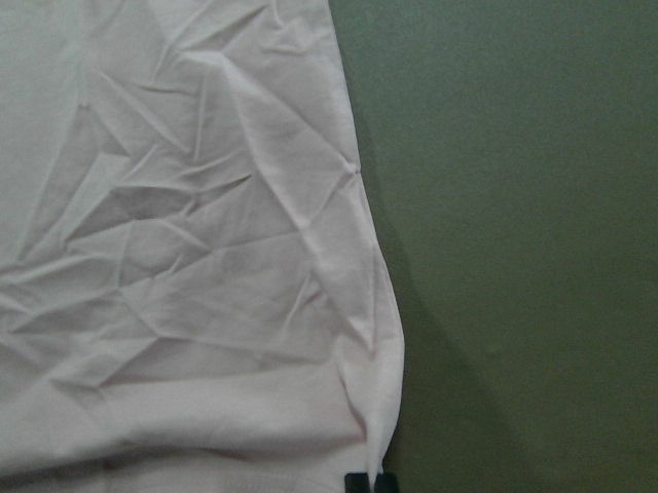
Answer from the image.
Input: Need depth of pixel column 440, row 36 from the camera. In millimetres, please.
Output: Approximately 194 millimetres.
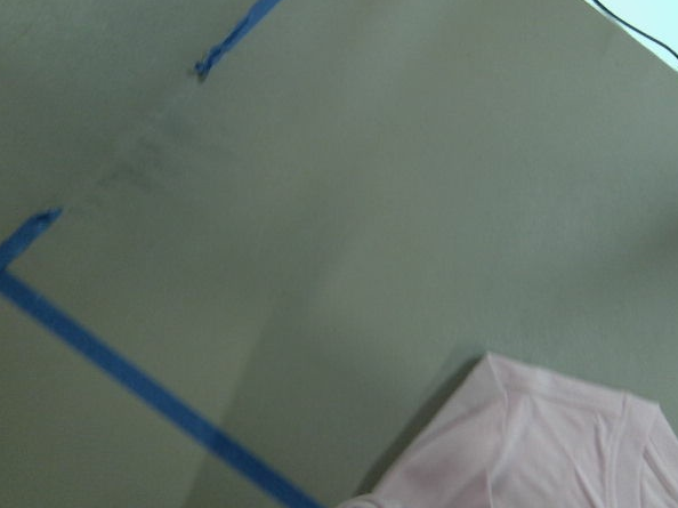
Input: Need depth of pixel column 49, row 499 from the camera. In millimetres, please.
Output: Approximately 229 millimetres.
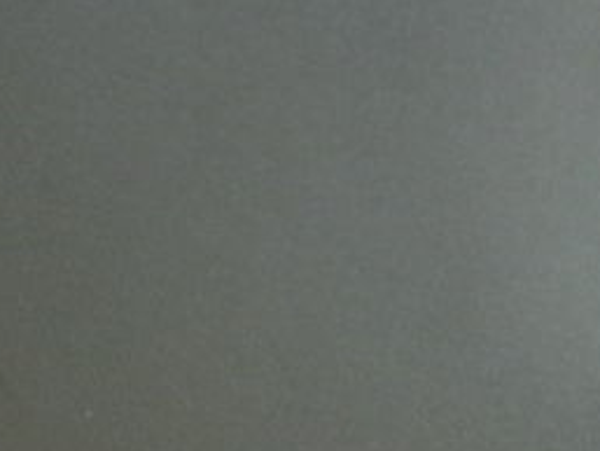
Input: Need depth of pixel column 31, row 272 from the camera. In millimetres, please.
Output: Approximately 170 millimetres.
